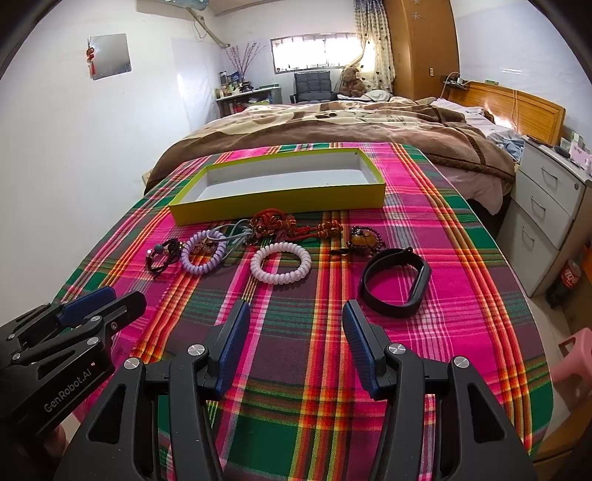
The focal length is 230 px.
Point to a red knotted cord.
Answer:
(274, 222)

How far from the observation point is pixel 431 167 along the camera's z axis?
1.143 feet

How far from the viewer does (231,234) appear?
0.810 ft

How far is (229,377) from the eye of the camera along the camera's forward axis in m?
0.076

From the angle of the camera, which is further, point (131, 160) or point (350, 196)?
point (131, 160)

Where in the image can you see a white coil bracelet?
(281, 263)

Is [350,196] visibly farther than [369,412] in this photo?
Yes

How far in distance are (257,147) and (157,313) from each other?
0.778 metres

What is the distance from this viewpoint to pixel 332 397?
4.50 inches

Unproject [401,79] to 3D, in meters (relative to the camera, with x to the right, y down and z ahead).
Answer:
(1.188, -1.867, 1.787)

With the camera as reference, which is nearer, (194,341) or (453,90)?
(194,341)

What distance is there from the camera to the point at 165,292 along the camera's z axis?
0.197 meters

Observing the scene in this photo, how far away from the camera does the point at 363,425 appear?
97 mm

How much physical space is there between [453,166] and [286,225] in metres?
0.814

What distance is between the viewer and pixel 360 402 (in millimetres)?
109

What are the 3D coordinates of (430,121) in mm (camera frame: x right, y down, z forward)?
(801, -745, 1008)

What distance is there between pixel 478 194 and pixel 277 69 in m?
2.847

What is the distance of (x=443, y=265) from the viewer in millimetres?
180

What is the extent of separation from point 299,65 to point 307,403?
10.689 ft

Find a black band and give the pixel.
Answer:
(396, 283)
